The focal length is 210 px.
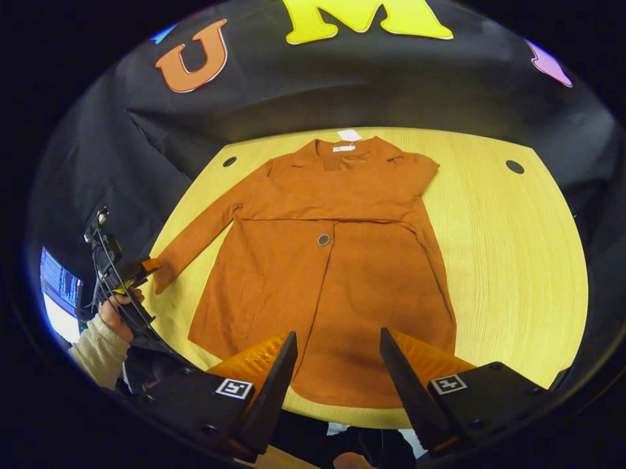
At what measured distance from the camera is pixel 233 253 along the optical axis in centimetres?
40.7

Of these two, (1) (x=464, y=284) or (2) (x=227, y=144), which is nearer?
(1) (x=464, y=284)

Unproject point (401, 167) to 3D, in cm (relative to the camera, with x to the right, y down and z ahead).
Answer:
(18.6, -16.7, 40.0)

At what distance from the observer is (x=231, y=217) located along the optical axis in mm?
473

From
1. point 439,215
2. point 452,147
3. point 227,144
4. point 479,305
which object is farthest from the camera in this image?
point 227,144

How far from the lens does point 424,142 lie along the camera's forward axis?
17.96 inches

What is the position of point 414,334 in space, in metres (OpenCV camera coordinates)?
(0.136, 0.158, 0.233)

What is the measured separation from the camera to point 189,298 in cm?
39.6

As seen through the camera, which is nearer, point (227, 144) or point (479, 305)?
point (479, 305)

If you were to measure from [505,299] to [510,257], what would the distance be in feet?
0.286

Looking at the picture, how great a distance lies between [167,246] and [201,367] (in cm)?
39.6

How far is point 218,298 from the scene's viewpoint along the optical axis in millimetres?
353

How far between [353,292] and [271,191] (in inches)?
12.35

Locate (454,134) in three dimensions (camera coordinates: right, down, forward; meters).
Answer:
(0.408, -0.348, 0.450)

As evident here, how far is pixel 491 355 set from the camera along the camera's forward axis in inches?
6.60

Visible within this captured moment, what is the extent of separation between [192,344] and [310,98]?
73.3 cm

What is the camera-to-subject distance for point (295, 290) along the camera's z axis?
324mm

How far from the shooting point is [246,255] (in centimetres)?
39.5

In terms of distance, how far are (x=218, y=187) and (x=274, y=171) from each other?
0.206 meters

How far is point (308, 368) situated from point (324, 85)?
666 mm

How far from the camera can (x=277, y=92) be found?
0.444 metres

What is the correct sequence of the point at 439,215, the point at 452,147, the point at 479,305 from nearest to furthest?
1. the point at 479,305
2. the point at 439,215
3. the point at 452,147

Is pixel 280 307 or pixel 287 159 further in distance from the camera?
pixel 287 159
